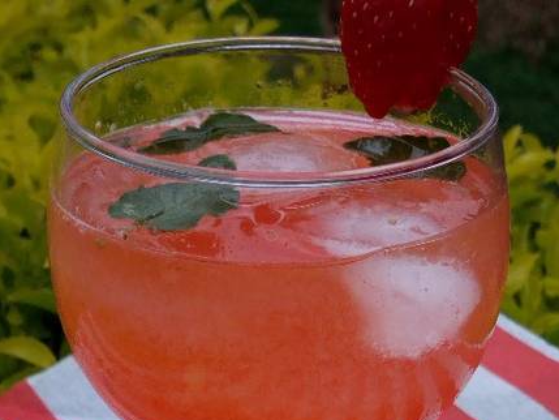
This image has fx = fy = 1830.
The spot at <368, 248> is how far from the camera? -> 31.9 cm
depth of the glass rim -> 30.8 cm
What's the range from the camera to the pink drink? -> 31.7 cm
